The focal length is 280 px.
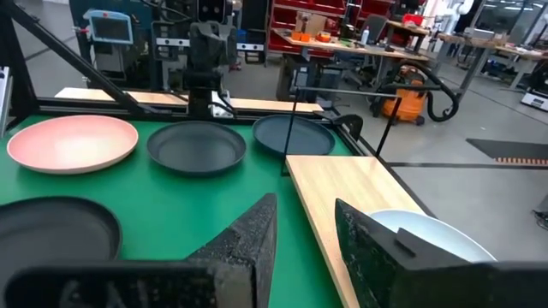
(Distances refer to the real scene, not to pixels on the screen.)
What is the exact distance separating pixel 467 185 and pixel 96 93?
2.545m

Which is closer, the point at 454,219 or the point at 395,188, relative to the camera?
the point at 395,188

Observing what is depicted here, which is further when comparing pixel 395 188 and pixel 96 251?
pixel 395 188

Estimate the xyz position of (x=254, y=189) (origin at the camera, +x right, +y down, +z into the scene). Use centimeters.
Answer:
(-3.6, 6.1, 49.5)

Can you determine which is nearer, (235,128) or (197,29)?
(197,29)

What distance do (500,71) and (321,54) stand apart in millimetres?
4444

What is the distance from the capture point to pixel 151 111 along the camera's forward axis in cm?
62.8

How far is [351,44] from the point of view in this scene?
3.014 m

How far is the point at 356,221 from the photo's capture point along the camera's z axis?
0.262ft

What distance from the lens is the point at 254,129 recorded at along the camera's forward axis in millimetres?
642

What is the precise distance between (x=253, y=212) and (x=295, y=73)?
289.5 cm

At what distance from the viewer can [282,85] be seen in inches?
121.98

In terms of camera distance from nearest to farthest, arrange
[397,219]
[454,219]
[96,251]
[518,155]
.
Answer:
1. [96,251]
2. [397,219]
3. [454,219]
4. [518,155]

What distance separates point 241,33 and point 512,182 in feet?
9.407

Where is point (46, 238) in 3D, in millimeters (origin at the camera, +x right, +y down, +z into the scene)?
(-281, 102, 337)

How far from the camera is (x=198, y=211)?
42.6 centimetres

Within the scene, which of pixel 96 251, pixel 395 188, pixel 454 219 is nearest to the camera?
pixel 96 251

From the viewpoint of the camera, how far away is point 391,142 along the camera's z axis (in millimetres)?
2683

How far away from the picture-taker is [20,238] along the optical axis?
0.331 meters

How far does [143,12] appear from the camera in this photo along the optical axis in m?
2.174

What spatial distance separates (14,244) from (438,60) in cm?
379.5

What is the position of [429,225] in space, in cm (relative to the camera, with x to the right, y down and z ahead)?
(20.5, 9.3, 36.5)

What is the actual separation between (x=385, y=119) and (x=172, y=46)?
310.1 centimetres
